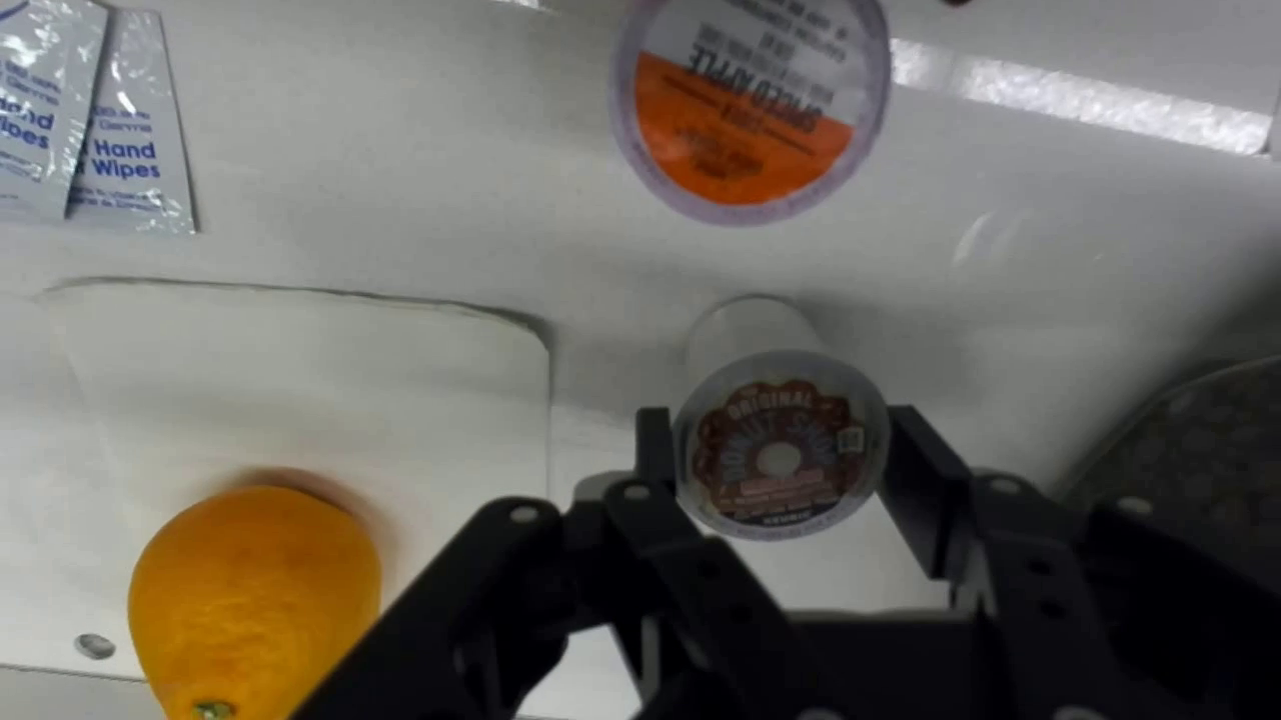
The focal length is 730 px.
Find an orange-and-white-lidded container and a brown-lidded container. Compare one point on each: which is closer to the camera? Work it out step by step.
Orange-and-white-lidded container: pixel (747, 110), depth ≈ 13.0 cm
Brown-lidded container: pixel (780, 455), depth ≈ 15.7 cm
Comparison: 13.0 < 15.7
Closer to the camera: orange-and-white-lidded container
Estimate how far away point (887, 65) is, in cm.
12.9
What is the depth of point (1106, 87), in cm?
17.2
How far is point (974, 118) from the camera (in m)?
0.175
